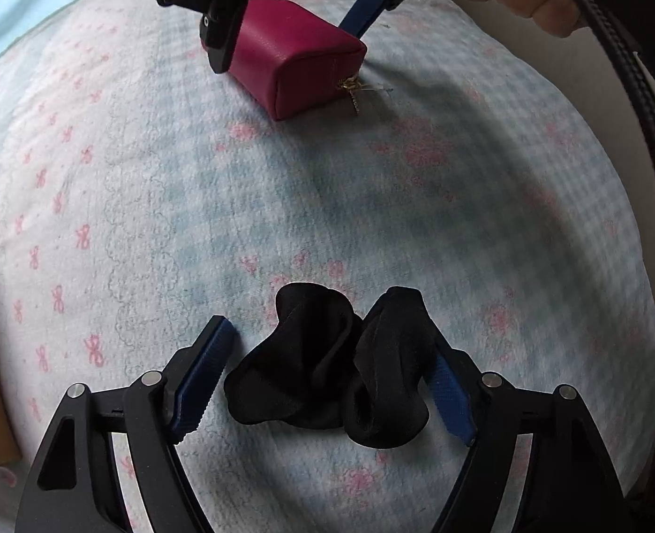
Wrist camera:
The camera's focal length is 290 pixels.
Of point (169, 127) and point (94, 264), the one with the larger depth is point (169, 127).
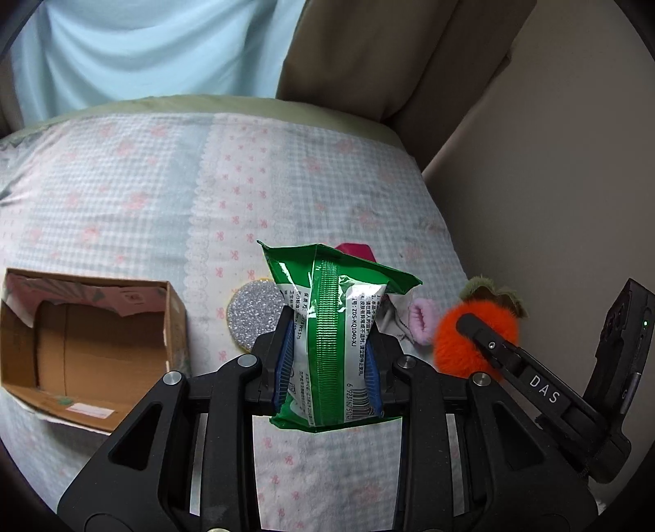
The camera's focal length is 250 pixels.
Of point (477, 96) and point (350, 232), the one with the larger depth is point (477, 96).
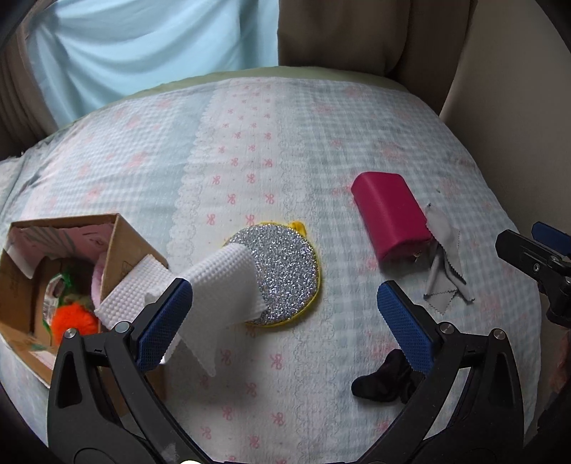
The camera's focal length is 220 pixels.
Of point (273, 73) and point (264, 65), the one with the larger depth is point (264, 65).
